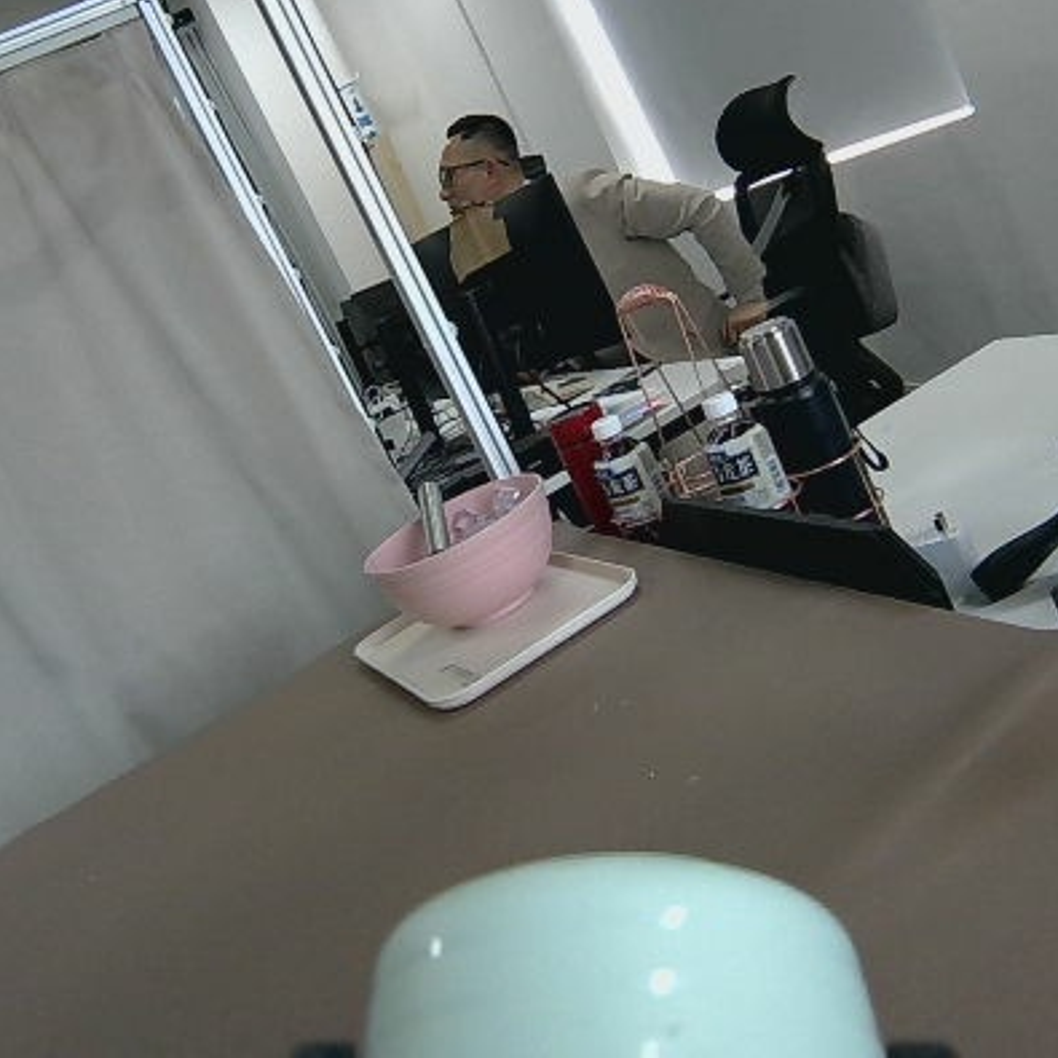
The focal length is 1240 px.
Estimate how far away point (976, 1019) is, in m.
0.480
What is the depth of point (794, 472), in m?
1.150
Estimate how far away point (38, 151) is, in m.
1.834
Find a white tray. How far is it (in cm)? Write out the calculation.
Location: (440, 662)
Endpoints: (389, 678), (633, 576)
Apparent span = sqrt((633 - 389)^2 + (678 - 576)^2) = 264 px
True span ≈ 25.6 cm
Distance = focal length * true span / apparent span = 1240 * 25.6 / 264 = 120.2 cm
